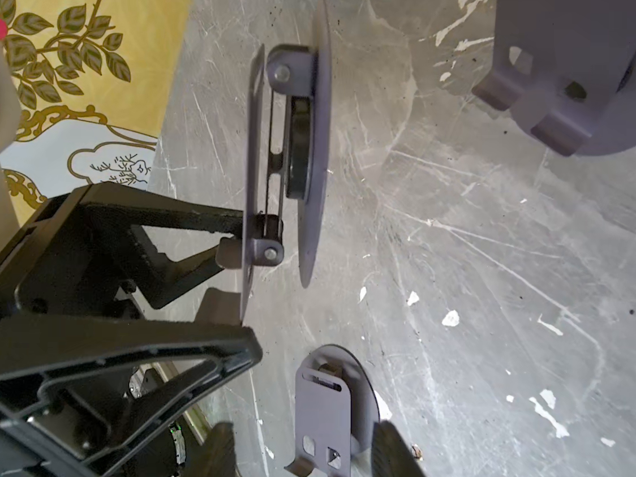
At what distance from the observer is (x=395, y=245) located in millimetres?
294

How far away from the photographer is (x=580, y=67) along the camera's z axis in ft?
0.525

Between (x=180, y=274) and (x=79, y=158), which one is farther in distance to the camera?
(x=79, y=158)

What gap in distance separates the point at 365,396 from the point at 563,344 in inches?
5.72

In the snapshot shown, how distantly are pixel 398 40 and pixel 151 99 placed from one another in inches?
16.72

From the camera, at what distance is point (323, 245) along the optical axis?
0.337 m

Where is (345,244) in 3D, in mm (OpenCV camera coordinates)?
(22, 4, 323)

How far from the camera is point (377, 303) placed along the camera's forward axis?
1.000 feet

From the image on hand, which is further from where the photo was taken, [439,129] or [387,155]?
[387,155]

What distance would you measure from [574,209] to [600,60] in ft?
0.315

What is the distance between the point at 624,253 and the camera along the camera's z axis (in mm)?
212

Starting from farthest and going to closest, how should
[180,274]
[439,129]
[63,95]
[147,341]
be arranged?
[63,95], [439,129], [180,274], [147,341]

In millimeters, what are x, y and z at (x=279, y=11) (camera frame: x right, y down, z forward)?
(-38, -208, 368)

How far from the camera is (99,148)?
561 millimetres

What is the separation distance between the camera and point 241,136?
0.407m

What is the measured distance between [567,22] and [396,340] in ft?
0.691

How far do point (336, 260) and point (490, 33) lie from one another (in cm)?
18.7

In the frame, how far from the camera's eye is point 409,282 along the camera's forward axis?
28.8cm

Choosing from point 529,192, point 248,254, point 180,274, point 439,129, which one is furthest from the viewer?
point 439,129

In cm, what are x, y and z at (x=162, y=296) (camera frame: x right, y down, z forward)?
(-7.5, 2.6, 18.0)

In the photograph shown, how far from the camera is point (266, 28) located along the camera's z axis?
38.1cm

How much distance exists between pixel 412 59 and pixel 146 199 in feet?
0.710

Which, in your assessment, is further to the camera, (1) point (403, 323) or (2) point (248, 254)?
(1) point (403, 323)
